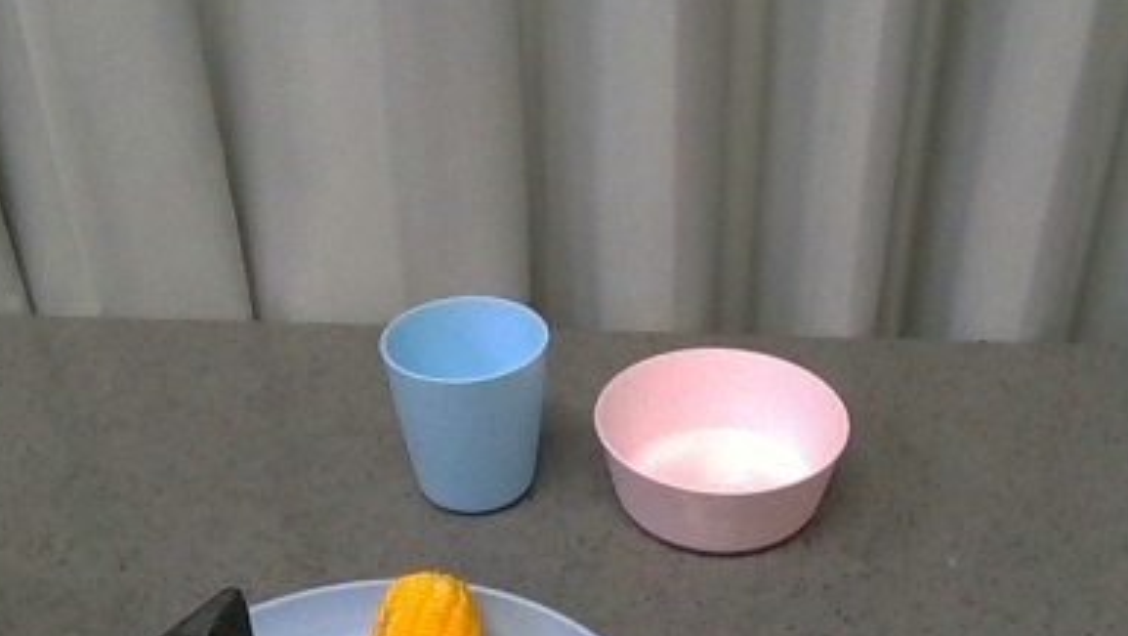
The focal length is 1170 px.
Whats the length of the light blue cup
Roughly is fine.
4 in
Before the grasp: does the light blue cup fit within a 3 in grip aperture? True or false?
True
